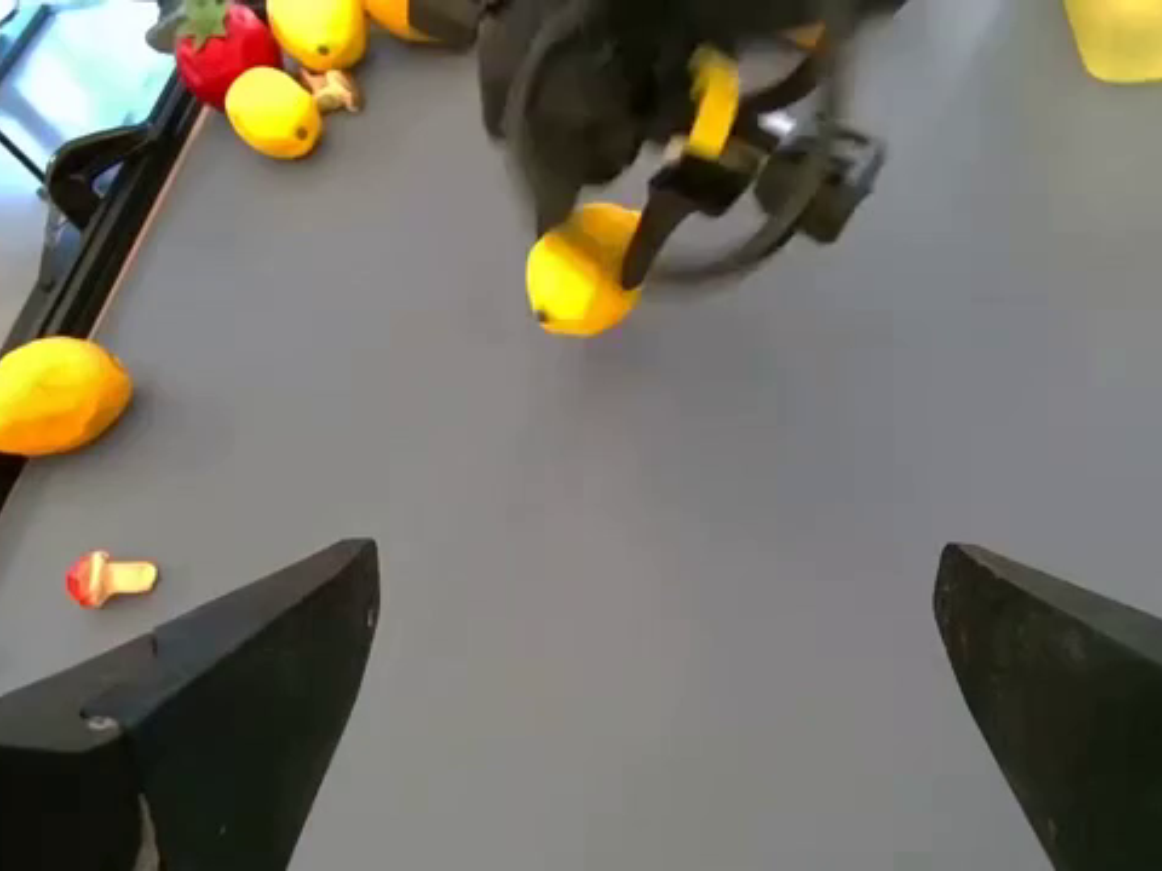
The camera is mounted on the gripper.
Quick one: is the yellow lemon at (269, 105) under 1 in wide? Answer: No
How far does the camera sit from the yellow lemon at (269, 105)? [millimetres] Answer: 487
